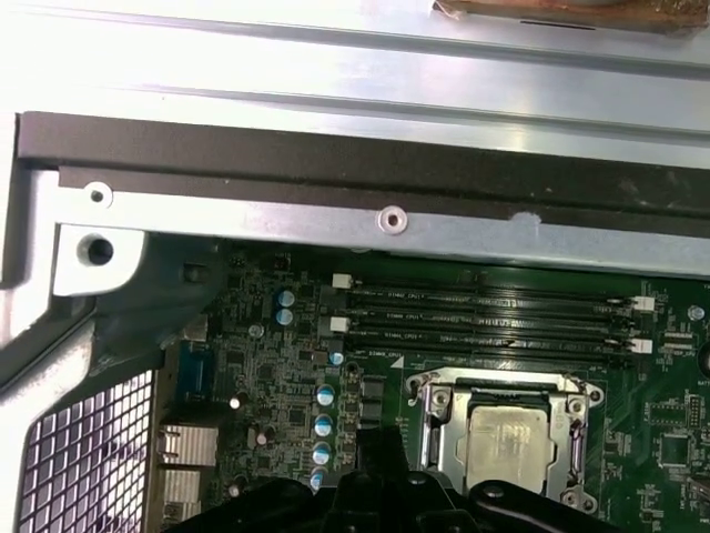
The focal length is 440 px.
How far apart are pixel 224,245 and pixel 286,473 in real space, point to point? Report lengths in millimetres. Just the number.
122
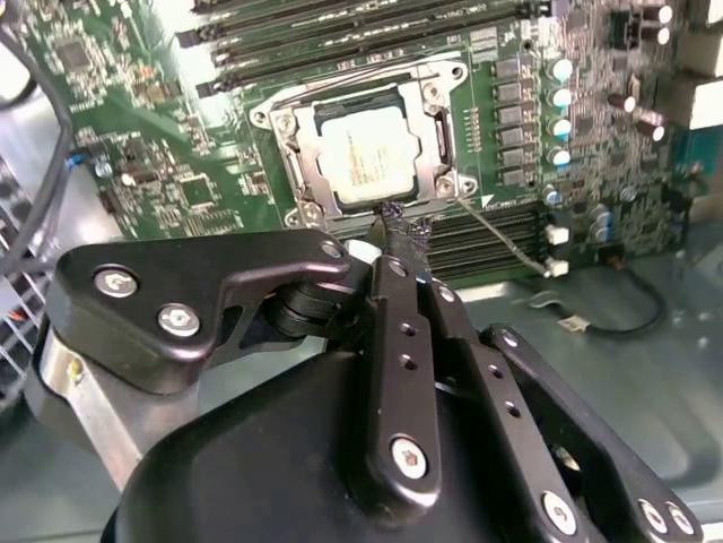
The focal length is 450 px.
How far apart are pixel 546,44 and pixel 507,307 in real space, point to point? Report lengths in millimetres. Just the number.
131
